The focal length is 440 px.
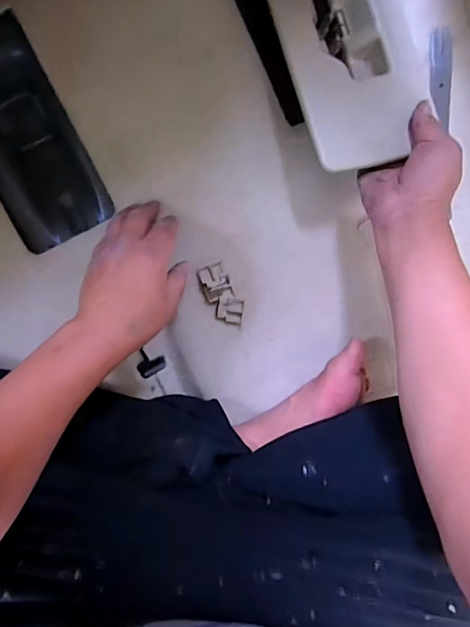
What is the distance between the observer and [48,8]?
0.430 meters

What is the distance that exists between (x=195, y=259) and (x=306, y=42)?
9.55 inches

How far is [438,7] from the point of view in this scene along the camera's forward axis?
0.494 m

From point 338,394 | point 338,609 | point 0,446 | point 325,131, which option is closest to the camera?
point 0,446

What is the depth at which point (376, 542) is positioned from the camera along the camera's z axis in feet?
1.254

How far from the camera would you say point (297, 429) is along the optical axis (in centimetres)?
48.5

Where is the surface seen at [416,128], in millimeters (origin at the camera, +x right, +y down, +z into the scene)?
(174, -178, 433)

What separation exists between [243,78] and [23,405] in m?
0.390

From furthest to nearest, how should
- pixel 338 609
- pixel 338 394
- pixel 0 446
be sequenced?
pixel 338 394
pixel 338 609
pixel 0 446

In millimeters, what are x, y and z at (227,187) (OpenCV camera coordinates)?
(-9, -141, 491)

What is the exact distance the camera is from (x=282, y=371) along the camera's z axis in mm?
522

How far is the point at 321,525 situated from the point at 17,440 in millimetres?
272

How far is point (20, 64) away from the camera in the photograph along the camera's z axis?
440mm

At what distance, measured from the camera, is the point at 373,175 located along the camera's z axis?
0.440 metres

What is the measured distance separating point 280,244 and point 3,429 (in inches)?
13.07

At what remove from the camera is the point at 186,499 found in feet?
1.438

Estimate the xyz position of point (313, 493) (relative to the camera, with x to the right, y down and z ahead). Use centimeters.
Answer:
(7.2, 16.8, 42.4)

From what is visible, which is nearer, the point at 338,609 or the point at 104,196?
the point at 338,609

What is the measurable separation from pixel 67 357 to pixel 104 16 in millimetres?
353

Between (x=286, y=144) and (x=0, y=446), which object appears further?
(x=286, y=144)

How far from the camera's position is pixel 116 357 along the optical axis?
38.1 cm

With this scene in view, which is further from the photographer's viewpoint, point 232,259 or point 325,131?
point 232,259

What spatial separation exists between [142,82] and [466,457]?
450 millimetres
